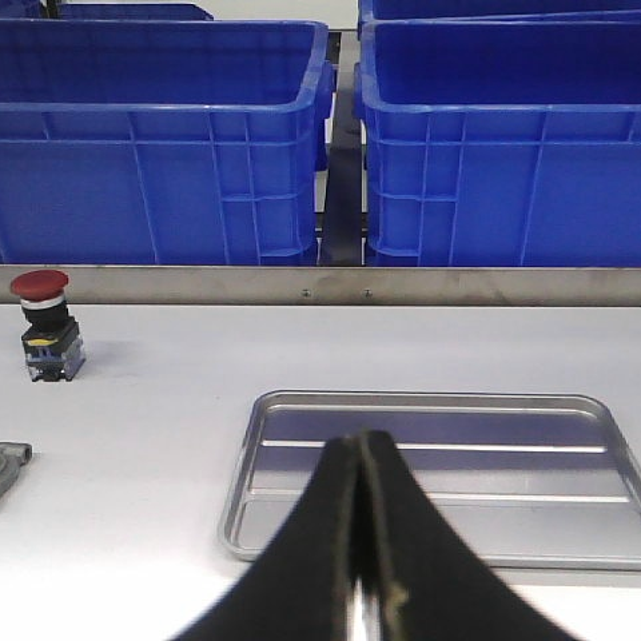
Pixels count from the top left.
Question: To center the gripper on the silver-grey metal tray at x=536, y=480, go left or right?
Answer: right

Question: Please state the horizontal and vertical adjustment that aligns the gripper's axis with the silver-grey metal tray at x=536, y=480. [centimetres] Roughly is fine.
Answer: right: 11 cm and down: 16 cm

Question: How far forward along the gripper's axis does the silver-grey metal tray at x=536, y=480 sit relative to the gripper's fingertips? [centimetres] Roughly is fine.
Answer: 23 cm

